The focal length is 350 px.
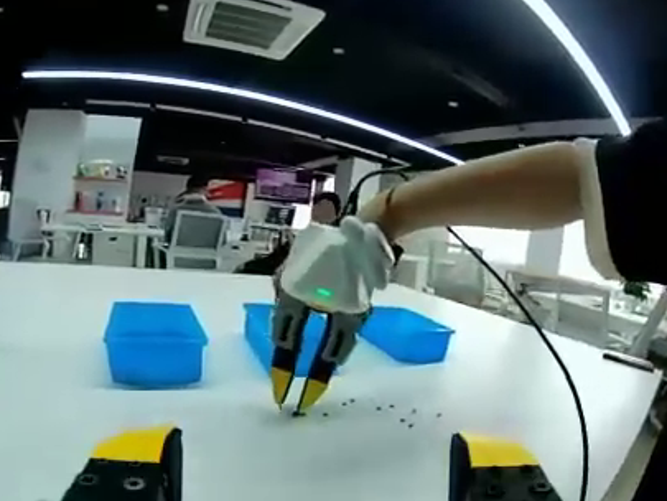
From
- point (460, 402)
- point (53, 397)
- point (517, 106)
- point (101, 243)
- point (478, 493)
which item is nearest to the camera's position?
point (478, 493)

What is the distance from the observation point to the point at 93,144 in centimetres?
320.6

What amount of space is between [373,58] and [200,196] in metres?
1.973

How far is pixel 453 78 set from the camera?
9.536 ft

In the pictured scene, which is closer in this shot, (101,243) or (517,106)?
(101,243)

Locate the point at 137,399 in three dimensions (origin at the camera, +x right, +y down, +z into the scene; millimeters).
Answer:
(-196, 149, 285)

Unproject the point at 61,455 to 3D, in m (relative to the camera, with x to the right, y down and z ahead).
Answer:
(-0.205, 0.154, 0.167)

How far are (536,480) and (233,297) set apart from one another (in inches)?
31.37

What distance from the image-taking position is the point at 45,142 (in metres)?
3.314

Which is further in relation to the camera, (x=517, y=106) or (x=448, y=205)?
(x=517, y=106)

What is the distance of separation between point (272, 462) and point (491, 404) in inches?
11.99

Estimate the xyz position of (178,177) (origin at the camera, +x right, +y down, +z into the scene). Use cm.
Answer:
(-224.2, -110.9, 464.0)

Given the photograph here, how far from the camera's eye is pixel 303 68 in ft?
10.156

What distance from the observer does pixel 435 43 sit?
2378mm

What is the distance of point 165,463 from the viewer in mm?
76

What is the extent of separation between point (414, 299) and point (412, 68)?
2.571 metres

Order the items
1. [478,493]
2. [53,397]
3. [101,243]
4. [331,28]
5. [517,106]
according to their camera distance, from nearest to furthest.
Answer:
[478,493] → [53,397] → [331,28] → [101,243] → [517,106]

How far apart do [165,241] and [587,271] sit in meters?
4.691

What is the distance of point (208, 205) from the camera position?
9.018 feet

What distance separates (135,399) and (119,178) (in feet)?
12.969

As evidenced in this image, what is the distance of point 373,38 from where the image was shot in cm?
245.8

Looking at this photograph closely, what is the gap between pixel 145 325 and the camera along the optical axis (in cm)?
44.6
